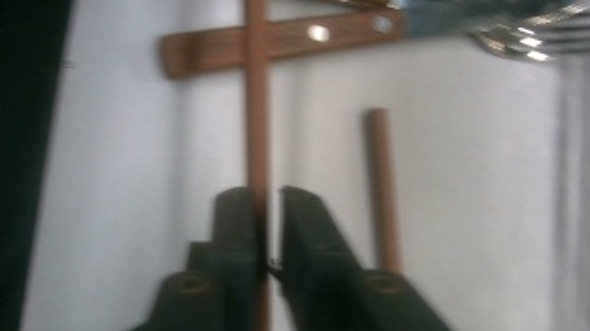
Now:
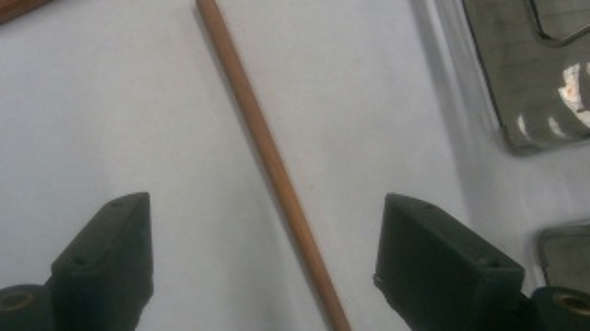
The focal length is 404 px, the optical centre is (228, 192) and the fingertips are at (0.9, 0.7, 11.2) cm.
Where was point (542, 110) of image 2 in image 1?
out of view
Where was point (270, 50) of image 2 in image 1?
[420, 177]
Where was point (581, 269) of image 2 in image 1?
out of view
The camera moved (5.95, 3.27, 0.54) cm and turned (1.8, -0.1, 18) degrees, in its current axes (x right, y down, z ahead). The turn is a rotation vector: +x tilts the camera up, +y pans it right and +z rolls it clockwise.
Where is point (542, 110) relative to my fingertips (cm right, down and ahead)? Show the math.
Match in image 1: out of view, so can't triangulate
Depth by eye ≈ 15.0 cm
Right of the camera ≈ 11.8 cm
Down from the camera ≈ -3.1 cm
Offset = (right, down, depth) - fingertips = (11.8, -3.1, 15.0) - (0.9, 0.7, 11.2) = (10.9, -3.8, 3.8) cm
Is that point where the fingertips would close? no
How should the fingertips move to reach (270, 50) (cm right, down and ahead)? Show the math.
Match in image 1: (420, 177)
Lens distortion: small
Corrected for the turn = (420, 177) rotated by (-1.8, 0.1, -18) degrees = (408, 131)
Shift in x = 408 - 270 = 138 px
Pixels from centre = 408 - 228 = 180 px
Depth = (focal length · move right - pixels from centre · move ahead) / shift = (404 · 5.95 - 180 · 0.54) / 138 = (2403.8 - 97.2) / 138 = 2306.6 / 138 = 16.7 cm
Right of the camera = (x - centre x) · depth / focal length = (270 - 228) · 16.7 / 404 = 1.7 cm
Down from the camera = (y - centre y) · depth / focal length = (50 - 192) · 16.7 / 404 = -5.9 cm
Offset = (right, down, depth) - fingertips = (1.7, -5.9, 16.7) - (0.9, 0.7, 11.2) = (0.8, -6.6, 5.5) cm
Is that point where the fingertips would close? no
